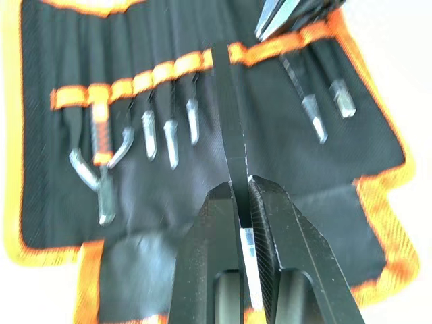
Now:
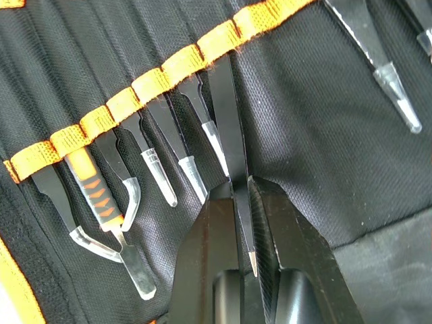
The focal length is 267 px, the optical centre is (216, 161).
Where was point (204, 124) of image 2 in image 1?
[190, 101]
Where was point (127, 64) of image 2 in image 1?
[156, 56]
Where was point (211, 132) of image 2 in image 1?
[193, 106]
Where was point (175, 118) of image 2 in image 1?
[173, 94]
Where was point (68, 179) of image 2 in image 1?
[89, 114]
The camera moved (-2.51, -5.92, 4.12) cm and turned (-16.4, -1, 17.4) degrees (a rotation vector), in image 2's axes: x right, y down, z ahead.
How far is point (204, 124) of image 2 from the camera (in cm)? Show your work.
Match in image 1: (190, 101)
Lens distortion: small
Without the rotation = (190, 101) rotated by (16.4, 1, -17.4) degrees = (161, 26)
Disparity in y = 26 − 124 = -98 px
Pixels from centre = 26 − 161 = -135 px
Depth = (focal length × move down − pixels from centre × move ahead) ÷ disparity = (267 × (-5.92) − (-135) × 4.12) ÷ (-98) = (-1580.64 − (-556.2)) ÷ (-98) = -1024.44 ÷ (-98) = 10.5 cm
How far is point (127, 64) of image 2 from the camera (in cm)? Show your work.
Match in image 1: (156, 56)
Lens distortion: small
Without the rotation = (156, 56) rotated by (16.4, 1, -17.4) degrees = (106, -16)
Disparity in y = -16 − 64 = -80 px
Pixels from centre = -16 − 161 = -177 px
Depth = (focal length × move down − pixels from centre × move ahead) ÷ disparity = (267 × (-5.92) − (-177) × 4.12) ÷ (-80) = (-1580.64 − (-729.24)) ÷ (-80) = -851.4 ÷ (-80) = 10.6 cm
